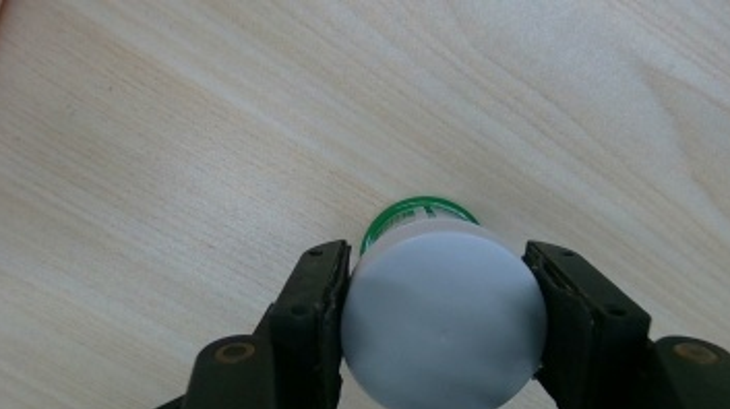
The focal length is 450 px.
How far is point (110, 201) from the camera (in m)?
0.133
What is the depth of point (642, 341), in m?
0.069
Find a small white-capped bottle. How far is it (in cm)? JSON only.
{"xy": [441, 335], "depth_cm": 8.0}
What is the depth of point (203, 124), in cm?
12.9
